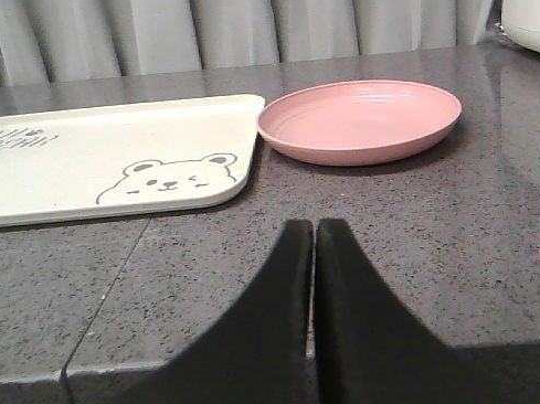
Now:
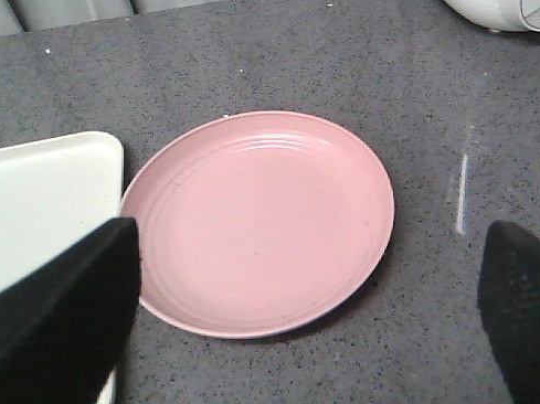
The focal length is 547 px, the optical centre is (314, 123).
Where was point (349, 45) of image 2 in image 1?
[441, 72]
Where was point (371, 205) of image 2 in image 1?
[444, 115]
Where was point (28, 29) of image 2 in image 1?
[205, 68]
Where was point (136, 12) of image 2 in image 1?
[281, 62]
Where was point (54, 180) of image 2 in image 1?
[216, 116]
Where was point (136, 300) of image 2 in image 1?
on the gripper
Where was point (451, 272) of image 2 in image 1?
[505, 154]
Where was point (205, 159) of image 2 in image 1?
[323, 105]
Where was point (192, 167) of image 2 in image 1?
[313, 107]
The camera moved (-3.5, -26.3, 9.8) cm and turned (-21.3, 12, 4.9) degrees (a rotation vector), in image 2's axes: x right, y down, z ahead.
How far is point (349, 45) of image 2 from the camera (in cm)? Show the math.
Same point in image 1: (441, 72)
Lens distortion: small
Corrected for the turn = (441, 72) rotated by (21.3, -12, -4.9) degrees = (316, -154)
Disparity in y = -154 - 45 = -199 px
Pixels from centre = -154 - 123 = -277 px
Depth = (focal length * move down - pixels from centre * move ahead) / disparity = (547 * (-26.3) - (-277) * 9.8) / (-199) = (-14386.1 - (-2714.6)) / (-199) = -11671.5 / (-199) = 58.7 cm
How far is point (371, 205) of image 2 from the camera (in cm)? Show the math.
Same point in image 1: (444, 115)
Lens distortion: small
Corrected for the turn = (444, 115) rotated by (21.3, -12, -4.9) degrees = (321, -104)
Disparity in y = -104 - 205 = -309 px
Pixels from centre = -104 - 123 = -227 px
Depth = (focal length * move down - pixels from centre * move ahead) / disparity = (547 * (-26.3) - (-227) * 9.8) / (-309) = (-14386.1 - (-2224.6)) / (-309) = -12161.5 / (-309) = 39.4 cm
